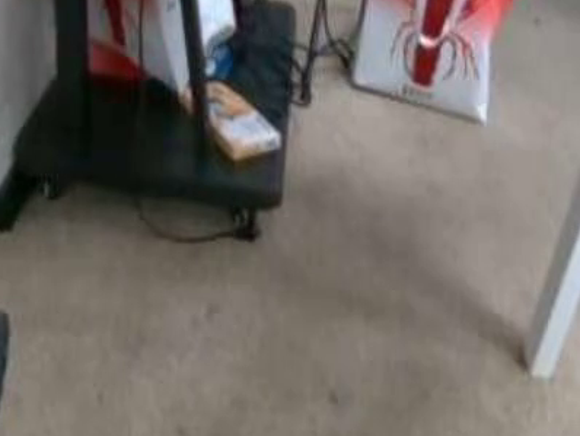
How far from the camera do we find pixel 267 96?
1293 millimetres

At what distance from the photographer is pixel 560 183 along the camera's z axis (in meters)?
1.405

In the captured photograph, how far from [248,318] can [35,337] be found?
0.289 meters

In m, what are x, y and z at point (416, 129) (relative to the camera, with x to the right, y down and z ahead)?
(0.255, -0.132, 1.479)

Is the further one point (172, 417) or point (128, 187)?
point (128, 187)

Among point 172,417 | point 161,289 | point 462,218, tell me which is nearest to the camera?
point 172,417

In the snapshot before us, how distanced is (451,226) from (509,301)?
0.543 ft

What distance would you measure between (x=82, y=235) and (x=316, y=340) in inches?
15.02

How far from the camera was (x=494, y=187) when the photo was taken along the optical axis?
4.462ft

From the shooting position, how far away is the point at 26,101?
111.8cm

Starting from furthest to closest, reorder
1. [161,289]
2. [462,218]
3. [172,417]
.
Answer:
[462,218] → [161,289] → [172,417]

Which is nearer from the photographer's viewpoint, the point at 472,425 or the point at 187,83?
the point at 472,425

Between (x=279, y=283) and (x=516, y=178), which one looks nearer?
(x=279, y=283)

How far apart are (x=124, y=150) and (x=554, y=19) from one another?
1.478m

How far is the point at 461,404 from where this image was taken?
36.47 inches

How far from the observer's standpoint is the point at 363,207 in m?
1.239

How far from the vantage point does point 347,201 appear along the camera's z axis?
4.092ft

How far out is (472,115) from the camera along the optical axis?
1.559 m

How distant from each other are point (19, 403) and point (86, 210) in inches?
13.53

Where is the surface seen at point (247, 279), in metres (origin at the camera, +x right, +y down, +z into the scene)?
(-0.065, 0.071, 1.050)

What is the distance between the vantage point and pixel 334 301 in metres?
1.044

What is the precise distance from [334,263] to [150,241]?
28.6 cm

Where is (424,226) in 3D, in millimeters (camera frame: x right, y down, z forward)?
(228, 15, 1224)
